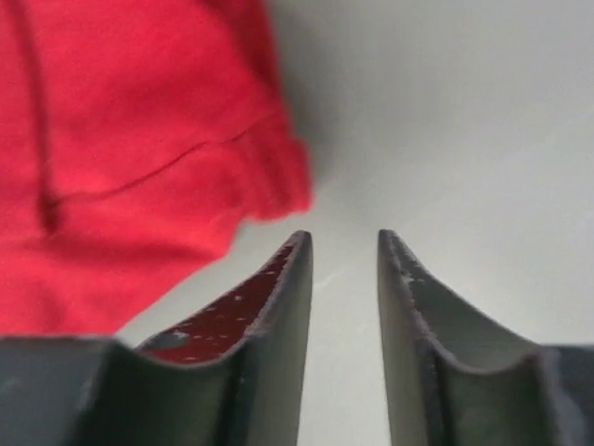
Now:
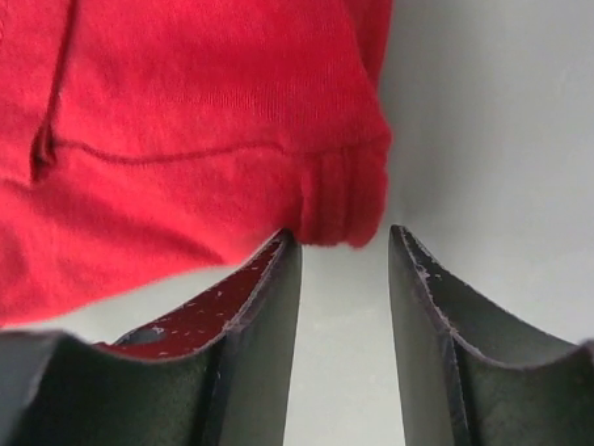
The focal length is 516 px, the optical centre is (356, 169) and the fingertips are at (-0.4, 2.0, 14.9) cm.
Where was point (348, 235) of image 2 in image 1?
[288, 203]
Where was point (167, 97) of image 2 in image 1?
[122, 135]
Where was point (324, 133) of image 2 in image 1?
[235, 121]
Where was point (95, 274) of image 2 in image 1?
[117, 299]
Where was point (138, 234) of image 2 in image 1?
[140, 254]
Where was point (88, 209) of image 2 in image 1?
[96, 247]
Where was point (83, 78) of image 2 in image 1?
[59, 141]
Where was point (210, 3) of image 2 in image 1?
[131, 52]
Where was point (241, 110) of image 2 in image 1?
[177, 126]
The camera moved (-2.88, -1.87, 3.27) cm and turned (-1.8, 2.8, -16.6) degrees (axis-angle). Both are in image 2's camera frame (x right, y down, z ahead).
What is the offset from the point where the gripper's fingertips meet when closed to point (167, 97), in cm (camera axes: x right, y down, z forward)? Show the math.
In image 1: (122, 135)
Lens distortion: small
Corrected for the turn = (122, 135) rotated by (1.8, -2.8, 16.6) degrees = (113, 47)
Disparity in x = 113 − 167 = -54 px
Pixels from centre = 113 − 356 = -243 px
Depth = (focal length × move right − pixels from centre × move ahead) / disparity = (516 × (-2.88) − (-243) × 3.27) / (-54) = (-1486.08 − (-794.61)) / (-54) = -691.47 / (-54) = 12.8 cm
Right of the camera = (x − centre x) × depth / focal length = (167 − 356) × 12.8 / 516 = -4.7 cm
Down from the camera = (y − centre y) × depth / focal length = (97 − 169) × 12.8 / 516 = -1.8 cm
From the fingertips = (right, down, depth) − fingertips = (-4.7, -1.8, 12.8) − (-0.4, 2.0, 14.9) = (-4.3, -3.8, -2.1) cm
Between the fingers? no
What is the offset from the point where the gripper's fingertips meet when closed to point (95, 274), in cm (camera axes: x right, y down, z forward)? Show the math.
In image 1: (117, 299)
Lens distortion: small
Corrected for the turn = (117, 299) rotated by (1.8, -2.8, 16.6) degrees = (62, 207)
Disparity in y = 207 − 274 = -67 px
Pixels from centre = 207 − 169 = 38 px
Depth = (focal length × move down − pixels from centre × move ahead) / disparity = (516 × (-1.87) − 38 × 3.27) / (-67) = (-964.92 − 124.26) / (-67) = -1089.18 / (-67) = 16.3 cm
Right of the camera ≈ -8.4 cm
Down from the camera ≈ 3.4 cm
From the fingertips = (right, down, depth) − fingertips = (-8.4, 3.4, 16.3) − (-0.4, 2.0, 14.9) = (-8.0, 1.4, 1.4) cm
Between the fingers? no
